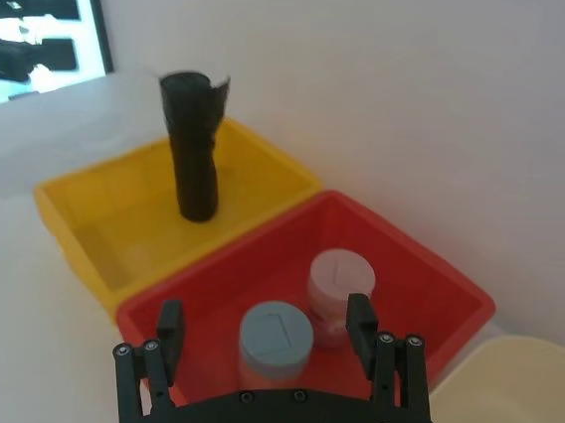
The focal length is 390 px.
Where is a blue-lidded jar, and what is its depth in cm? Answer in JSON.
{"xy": [276, 343], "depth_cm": 25.7}
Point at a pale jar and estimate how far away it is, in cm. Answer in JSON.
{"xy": [341, 285], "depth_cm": 29.7}
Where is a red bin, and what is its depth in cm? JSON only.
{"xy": [406, 265], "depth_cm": 35.5}
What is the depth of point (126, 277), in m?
0.401
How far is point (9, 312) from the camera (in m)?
0.342
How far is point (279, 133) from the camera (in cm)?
54.4
